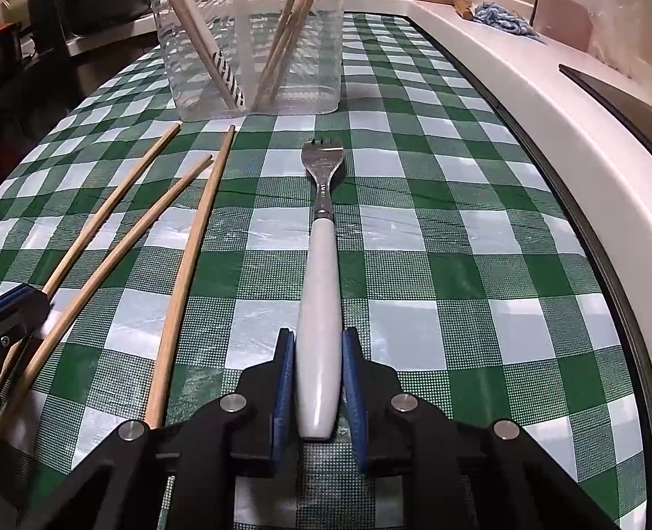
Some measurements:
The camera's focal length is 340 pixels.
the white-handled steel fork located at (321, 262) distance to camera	143 millimeters.
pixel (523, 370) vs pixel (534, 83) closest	Pixel (523, 370).
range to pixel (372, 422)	76 millimeters.
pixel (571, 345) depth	126 millimeters.
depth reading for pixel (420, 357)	127 millimeters.
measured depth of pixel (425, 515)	47 millimeters.
